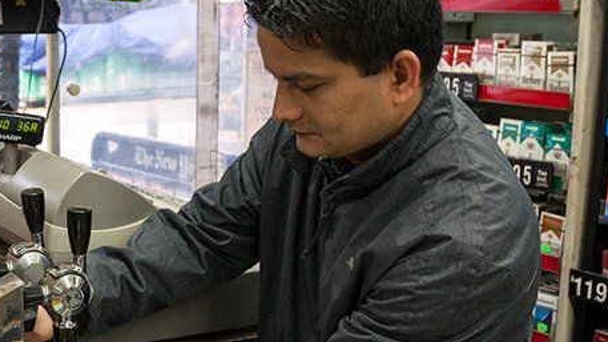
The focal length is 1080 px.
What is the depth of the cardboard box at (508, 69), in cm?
359.8
